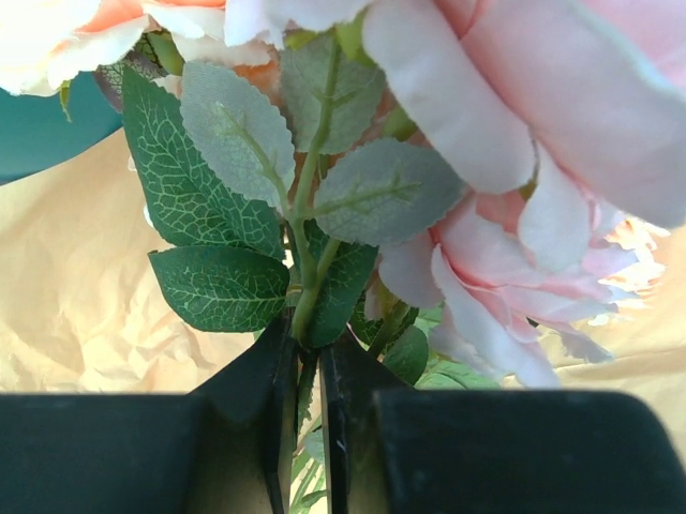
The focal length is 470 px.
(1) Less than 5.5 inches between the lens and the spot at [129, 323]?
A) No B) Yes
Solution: A) No
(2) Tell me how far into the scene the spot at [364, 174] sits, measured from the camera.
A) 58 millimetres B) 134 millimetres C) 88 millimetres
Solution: C) 88 millimetres
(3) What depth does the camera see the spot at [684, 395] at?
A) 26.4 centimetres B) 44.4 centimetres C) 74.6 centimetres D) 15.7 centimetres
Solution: A) 26.4 centimetres
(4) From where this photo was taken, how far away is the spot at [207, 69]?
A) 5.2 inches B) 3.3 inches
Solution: B) 3.3 inches
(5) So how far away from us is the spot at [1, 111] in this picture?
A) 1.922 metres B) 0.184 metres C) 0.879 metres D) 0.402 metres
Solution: B) 0.184 metres
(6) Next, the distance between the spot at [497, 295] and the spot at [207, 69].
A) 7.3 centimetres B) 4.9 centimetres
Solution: A) 7.3 centimetres
